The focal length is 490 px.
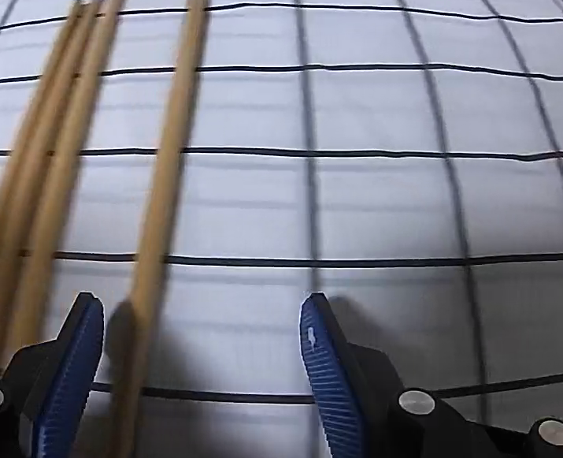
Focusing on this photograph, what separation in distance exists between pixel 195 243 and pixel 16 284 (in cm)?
5.7

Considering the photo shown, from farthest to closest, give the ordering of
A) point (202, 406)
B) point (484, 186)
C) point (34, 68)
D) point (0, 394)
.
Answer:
point (34, 68)
point (484, 186)
point (202, 406)
point (0, 394)

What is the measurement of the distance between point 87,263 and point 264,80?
9.2 centimetres

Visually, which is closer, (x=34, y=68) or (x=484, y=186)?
(x=484, y=186)

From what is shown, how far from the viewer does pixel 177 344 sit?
0.13m

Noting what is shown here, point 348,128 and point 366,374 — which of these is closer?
point 366,374

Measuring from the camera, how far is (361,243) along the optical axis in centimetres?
14.5

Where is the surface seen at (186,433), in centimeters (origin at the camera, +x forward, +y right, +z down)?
(11.7, -2.3, 5.3)

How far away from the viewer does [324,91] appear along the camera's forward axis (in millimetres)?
172

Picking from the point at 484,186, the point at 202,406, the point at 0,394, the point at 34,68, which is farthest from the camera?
the point at 34,68

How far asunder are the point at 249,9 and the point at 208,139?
74 mm

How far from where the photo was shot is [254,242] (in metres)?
0.14

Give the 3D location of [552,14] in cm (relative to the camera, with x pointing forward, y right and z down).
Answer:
(20.1, 14.2, -10.3)

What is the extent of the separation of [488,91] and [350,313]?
0.11 metres

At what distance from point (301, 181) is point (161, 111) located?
0.06m

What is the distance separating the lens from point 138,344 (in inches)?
5.00

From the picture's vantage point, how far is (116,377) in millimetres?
122

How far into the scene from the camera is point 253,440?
0.385ft

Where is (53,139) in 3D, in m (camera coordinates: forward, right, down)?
(0.156, -0.080, -0.031)

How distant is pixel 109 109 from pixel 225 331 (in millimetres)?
93

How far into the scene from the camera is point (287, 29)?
0.19 metres

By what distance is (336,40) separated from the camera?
0.19 metres

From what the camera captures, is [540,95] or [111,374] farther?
[540,95]
